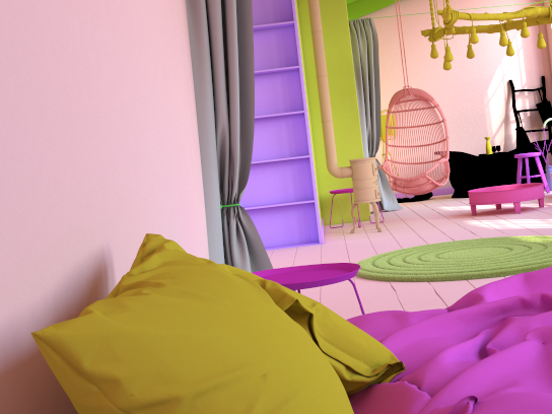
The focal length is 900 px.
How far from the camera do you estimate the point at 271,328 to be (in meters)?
1.92

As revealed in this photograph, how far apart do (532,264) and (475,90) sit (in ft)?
29.0

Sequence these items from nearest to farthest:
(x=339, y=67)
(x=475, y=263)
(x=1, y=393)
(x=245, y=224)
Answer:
(x=1, y=393)
(x=245, y=224)
(x=475, y=263)
(x=339, y=67)

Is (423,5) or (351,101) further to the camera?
(423,5)

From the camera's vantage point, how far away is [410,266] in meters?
6.72

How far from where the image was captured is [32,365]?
1.89m

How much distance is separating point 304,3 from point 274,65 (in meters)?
2.21

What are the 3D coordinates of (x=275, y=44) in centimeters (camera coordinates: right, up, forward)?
(-1, 174, 953)

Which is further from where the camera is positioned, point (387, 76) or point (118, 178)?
point (387, 76)

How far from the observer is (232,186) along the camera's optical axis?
4872 millimetres

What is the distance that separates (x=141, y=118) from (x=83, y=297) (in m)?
1.11

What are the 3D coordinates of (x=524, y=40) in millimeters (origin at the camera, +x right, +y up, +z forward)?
(4059, 2728, 14486)

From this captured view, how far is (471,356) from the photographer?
2.59 m

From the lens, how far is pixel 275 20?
9.51 metres

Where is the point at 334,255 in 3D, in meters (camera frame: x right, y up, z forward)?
(0.54, -0.44, 8.38)

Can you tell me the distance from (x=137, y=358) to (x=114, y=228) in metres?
1.12

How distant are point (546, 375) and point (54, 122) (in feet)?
4.59

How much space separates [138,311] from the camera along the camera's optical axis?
5.62 feet

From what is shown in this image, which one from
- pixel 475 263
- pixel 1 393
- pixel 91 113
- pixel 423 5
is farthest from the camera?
pixel 423 5

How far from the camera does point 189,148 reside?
172 inches

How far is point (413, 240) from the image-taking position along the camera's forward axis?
877 centimetres

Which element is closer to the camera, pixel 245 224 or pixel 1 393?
pixel 1 393

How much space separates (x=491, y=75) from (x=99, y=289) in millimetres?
12944
